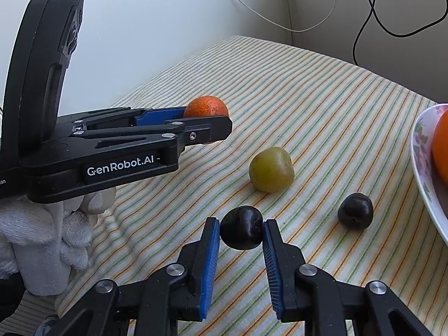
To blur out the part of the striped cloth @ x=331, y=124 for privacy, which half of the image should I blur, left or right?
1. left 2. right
2
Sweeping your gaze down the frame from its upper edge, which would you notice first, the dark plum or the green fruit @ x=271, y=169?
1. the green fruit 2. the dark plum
1
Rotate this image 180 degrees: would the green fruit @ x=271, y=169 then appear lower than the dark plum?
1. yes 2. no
1
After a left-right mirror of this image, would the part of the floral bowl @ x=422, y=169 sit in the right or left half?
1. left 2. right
1
